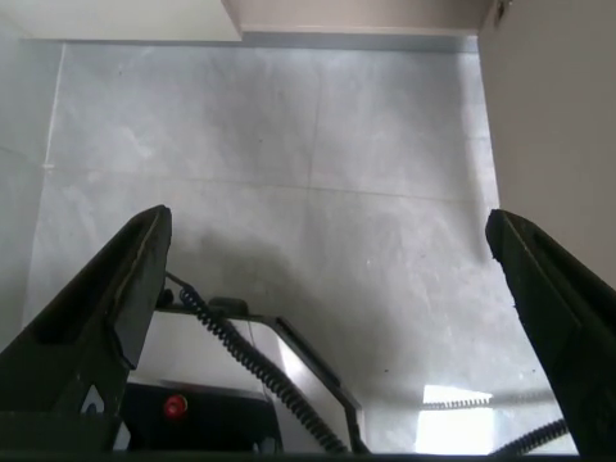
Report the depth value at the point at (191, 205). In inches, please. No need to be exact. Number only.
31
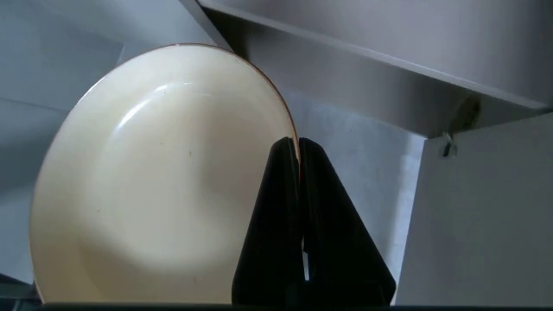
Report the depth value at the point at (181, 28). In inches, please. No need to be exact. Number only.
15
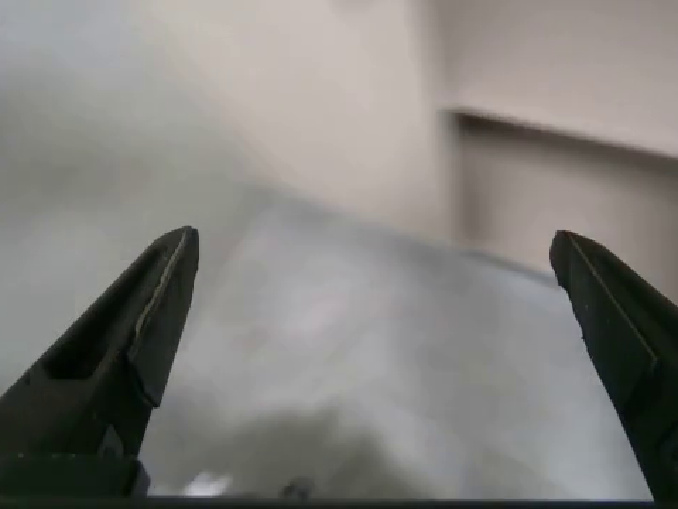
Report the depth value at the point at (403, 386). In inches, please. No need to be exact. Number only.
28
